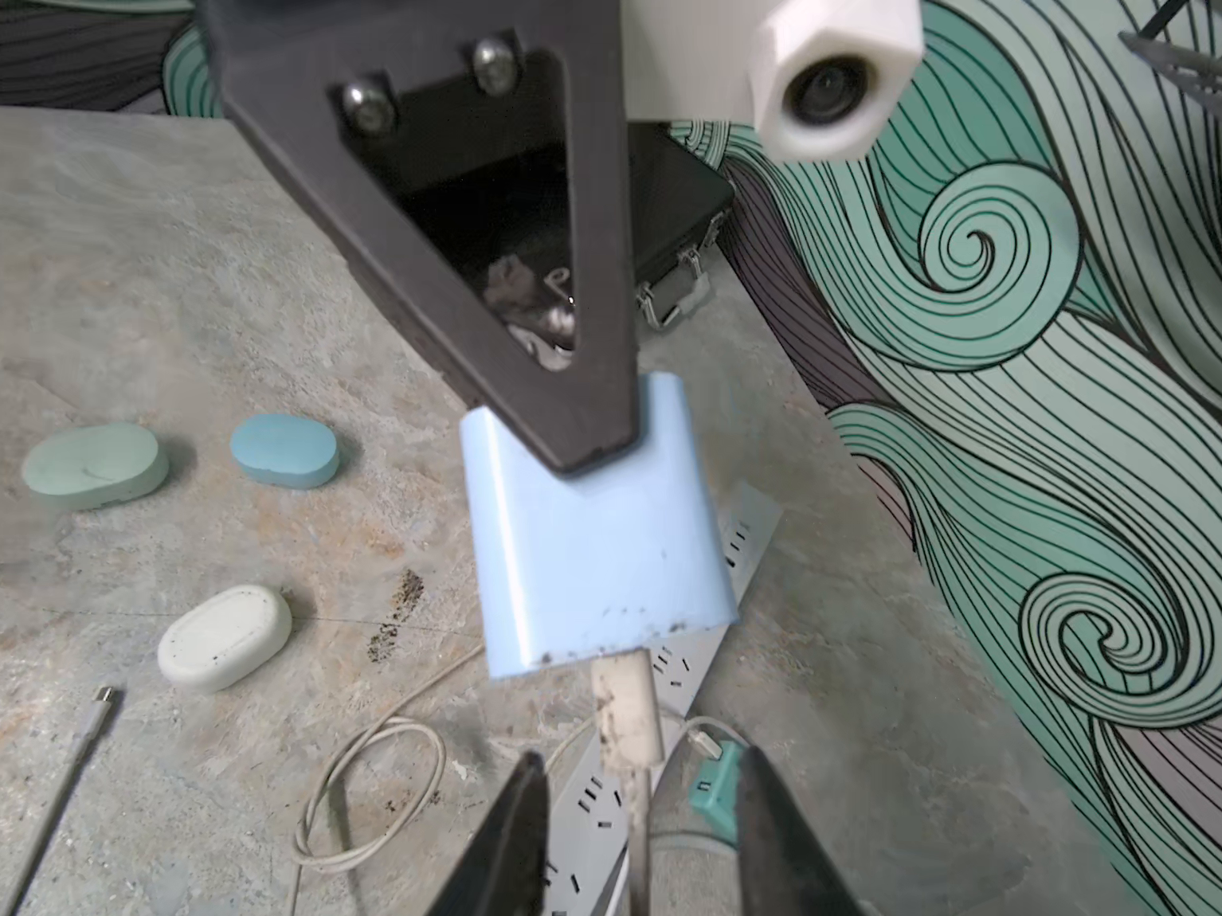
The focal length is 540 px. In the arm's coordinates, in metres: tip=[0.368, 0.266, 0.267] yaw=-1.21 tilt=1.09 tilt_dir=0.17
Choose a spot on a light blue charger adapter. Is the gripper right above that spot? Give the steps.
Light blue charger adapter: pixel (597, 549)
Where the gripper would land: (633, 779)
Offset right in the picture: about -0.015 m
Offset up in the picture: about 0.028 m
Picture right, in the arm's axes = (cos(yaw), sin(yaw)) = (cos(-1.21), sin(-1.21)) = (0.353, -0.936)
Picture up, in the arm's axes = (-sin(yaw), cos(yaw)) = (0.936, 0.353)
Move = offset right * picture right + offset up * picture up = -0.015 * (0.353, -0.936) + 0.028 * (0.936, 0.353) = (0.021, 0.024) m
Goal = tip + move = (0.368, 0.266) + (0.021, 0.024) = (0.389, 0.290) m
Distance to move = sqrt(0.021^2 + 0.024^2) = 0.032 m
Lined up (within 0.02 m)? 0.032 >= 0.02, so no
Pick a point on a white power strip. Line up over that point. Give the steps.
White power strip: pixel (586, 827)
Where the gripper would land: (633, 779)
Offset right in the picture: about 0.059 m (as if seen from straight overhead; perspective puts the point's pixel left of the landing spot)
Offset up in the picture: about 0.001 m
Picture right, in the arm's axes = (cos(yaw), sin(yaw)) = (cos(-1.21), sin(-1.21)) = (0.353, -0.936)
Picture up, in the arm's axes = (-sin(yaw), cos(yaw)) = (0.936, 0.353)
Move = offset right * picture right + offset up * picture up = 0.059 * (0.353, -0.936) + 0.001 * (0.936, 0.353) = (0.022, -0.055) m
Goal = tip + move = (0.368, 0.266) + (0.022, -0.055) = (0.390, 0.211) m
Distance to move = sqrt(0.022^2 + (-0.055)^2) = 0.059 m
Lined up before the move (within 0.02 m)? 0.059 >= 0.02, so no
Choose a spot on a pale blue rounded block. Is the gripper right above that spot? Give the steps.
Pale blue rounded block: pixel (283, 449)
Where the gripper would land: (633, 779)
Offset right in the picture: about -0.157 m
Offset up in the picture: about 0.197 m
Picture right, in the arm's axes = (cos(yaw), sin(yaw)) = (cos(-1.21), sin(-1.21)) = (0.353, -0.936)
Picture up, in the arm's axes = (-sin(yaw), cos(yaw)) = (0.936, 0.353)
Move = offset right * picture right + offset up * picture up = -0.157 * (0.353, -0.936) + 0.197 * (0.936, 0.353) = (0.129, 0.216) m
Goal = tip + move = (0.368, 0.266) + (0.129, 0.216) = (0.497, 0.482) m
Distance to move = sqrt(0.129^2 + 0.216^2) = 0.252 m
Lined up (within 0.02 m)? 0.252 >= 0.02, so no
